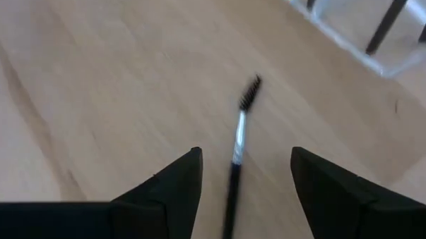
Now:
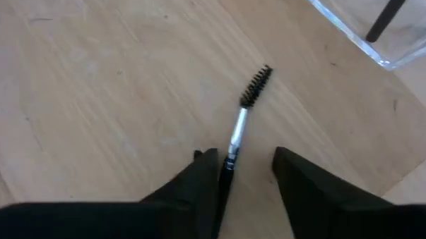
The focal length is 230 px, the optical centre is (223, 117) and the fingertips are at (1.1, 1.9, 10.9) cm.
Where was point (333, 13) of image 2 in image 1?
[336, 32]
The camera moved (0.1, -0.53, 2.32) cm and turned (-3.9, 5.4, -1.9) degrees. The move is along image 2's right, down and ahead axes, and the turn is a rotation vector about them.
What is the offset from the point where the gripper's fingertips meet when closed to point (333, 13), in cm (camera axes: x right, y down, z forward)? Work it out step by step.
Same point in image 1: (336, 32)
Lens distortion: small
Without the rotation = (336, 32) rotated by (3.9, -5.4, 1.9) degrees = (316, 21)
Parallax in x = 316 - 333 = -17 px
Pixels from centre = 316 - 223 = 93 px
Depth = (focal length * move right - pixels from centre * move ahead) / parallax = (230 * 0.1 - 93 * 2.32) / (-17) = (23 - 215.76) / (-17) = -192.76 / (-17) = 11.3 cm
Right of the camera = (x - centre x) * depth / focal length = (333 - 223) * 11.3 / 230 = 5.4 cm
Down from the camera = (y - centre y) * depth / focal length = (13 - 117) * 11.3 / 230 = -5.1 cm
From the fingertips = (right, down, depth) - fingertips = (5.4, -5.1, 11.3) - (1.1, 1.9, 10.9) = (4.3, -7.0, 0.4) cm
Between the fingers? no
